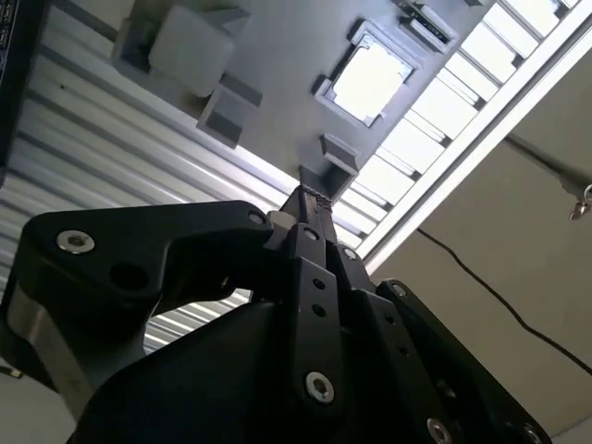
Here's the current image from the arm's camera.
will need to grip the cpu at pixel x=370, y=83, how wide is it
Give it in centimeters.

Around 4.4 centimeters, I'd say.

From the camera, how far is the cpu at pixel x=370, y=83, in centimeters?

Close to 27.7 centimeters.

